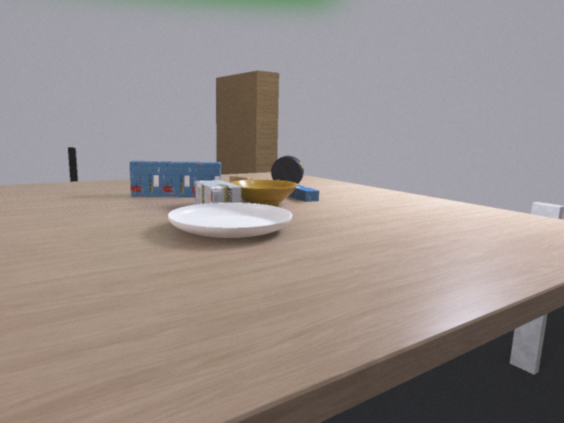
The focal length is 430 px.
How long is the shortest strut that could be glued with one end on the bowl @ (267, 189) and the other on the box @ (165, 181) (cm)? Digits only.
4.8
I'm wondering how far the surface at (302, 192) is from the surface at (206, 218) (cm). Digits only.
29.1
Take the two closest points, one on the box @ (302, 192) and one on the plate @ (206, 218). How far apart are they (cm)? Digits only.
19.9
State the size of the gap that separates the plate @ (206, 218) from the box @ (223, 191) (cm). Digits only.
2.6
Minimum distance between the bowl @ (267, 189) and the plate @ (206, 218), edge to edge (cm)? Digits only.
6.9
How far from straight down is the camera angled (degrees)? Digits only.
79
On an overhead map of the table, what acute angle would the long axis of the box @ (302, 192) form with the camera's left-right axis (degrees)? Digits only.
64
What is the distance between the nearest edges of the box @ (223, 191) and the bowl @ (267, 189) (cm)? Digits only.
0.6
